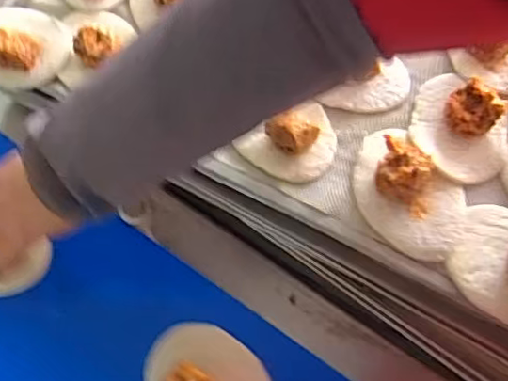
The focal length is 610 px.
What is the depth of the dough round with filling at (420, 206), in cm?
50.4
